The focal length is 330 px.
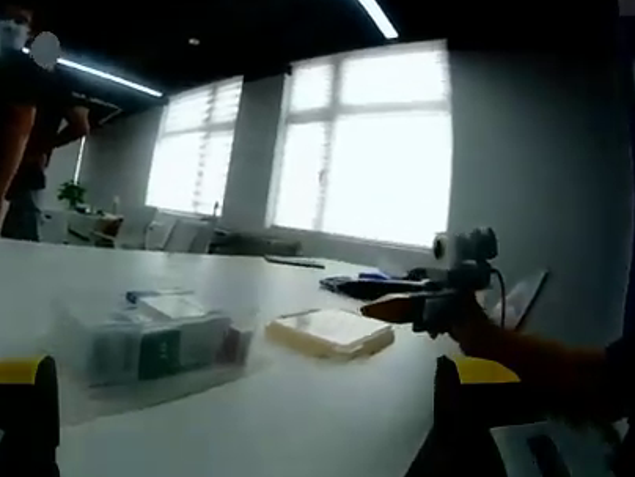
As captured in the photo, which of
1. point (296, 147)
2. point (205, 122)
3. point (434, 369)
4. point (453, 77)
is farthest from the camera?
point (205, 122)

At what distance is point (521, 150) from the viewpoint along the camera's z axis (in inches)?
84.64

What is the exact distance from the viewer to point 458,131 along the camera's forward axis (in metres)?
2.418

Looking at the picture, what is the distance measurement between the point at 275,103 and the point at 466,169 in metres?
2.088

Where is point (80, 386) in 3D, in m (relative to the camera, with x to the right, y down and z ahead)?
(-0.220, 0.155, 0.242)

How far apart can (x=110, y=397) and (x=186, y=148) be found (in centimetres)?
424.2

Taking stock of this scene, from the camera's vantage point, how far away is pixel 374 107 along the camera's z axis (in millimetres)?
2796

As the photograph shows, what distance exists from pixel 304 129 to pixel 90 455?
10.581ft

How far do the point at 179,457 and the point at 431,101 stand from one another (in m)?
2.893

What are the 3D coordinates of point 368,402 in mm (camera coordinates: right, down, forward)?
(71, 204, 380)

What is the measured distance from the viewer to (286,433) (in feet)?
0.920

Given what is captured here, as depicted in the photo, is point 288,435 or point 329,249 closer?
point 288,435

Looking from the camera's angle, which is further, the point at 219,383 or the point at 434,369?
the point at 434,369

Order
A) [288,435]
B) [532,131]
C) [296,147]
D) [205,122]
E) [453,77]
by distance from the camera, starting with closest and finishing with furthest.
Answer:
[288,435]
[532,131]
[453,77]
[296,147]
[205,122]

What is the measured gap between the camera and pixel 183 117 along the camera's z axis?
411.4 centimetres

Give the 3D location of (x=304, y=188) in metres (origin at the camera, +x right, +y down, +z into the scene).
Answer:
(-0.123, -0.467, 3.089)

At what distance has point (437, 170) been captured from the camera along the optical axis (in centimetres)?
249.9

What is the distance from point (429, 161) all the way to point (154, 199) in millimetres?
3558

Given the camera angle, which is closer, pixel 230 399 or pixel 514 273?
pixel 230 399

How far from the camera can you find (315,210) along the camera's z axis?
301.6 centimetres

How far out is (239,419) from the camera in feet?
0.945

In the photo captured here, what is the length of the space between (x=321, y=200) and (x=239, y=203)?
95.9 centimetres

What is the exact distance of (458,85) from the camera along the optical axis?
2.421 meters
